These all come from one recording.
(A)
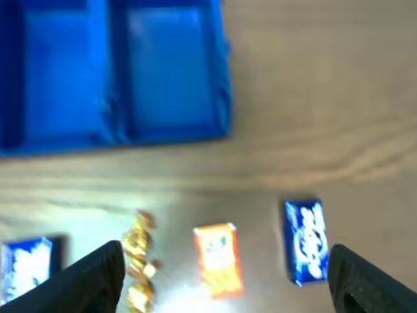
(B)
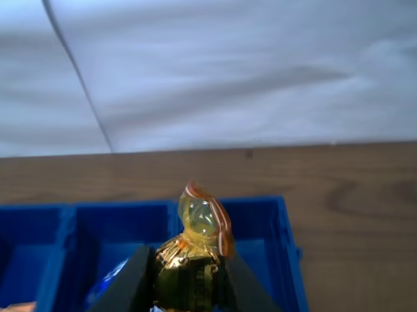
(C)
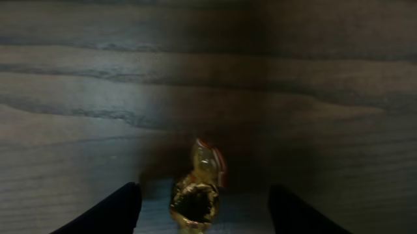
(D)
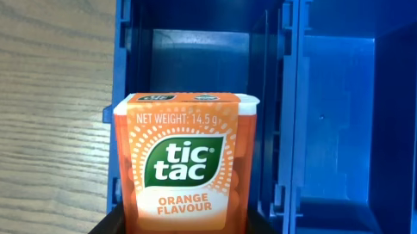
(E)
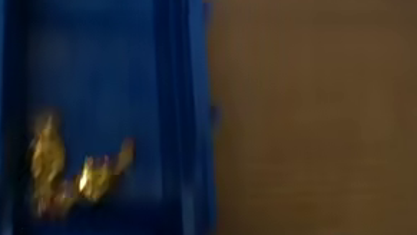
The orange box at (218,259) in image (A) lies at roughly 27 cm from the camera.
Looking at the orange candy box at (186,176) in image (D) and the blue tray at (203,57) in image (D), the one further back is the blue tray.
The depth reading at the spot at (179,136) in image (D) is 7 cm.
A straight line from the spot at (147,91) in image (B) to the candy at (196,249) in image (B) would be 26 cm long.
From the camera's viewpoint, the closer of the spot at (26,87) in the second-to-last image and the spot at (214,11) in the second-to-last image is the spot at (214,11) in the second-to-last image.
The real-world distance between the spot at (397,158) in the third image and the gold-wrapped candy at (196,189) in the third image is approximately 10 cm.
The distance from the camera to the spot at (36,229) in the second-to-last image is 22 cm.
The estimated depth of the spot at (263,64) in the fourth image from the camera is 19 cm.
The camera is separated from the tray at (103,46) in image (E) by 28 cm.
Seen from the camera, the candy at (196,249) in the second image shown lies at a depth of 8 cm.
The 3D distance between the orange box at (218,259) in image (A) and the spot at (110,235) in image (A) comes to 10 cm.
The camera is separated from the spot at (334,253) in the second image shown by 32 cm.
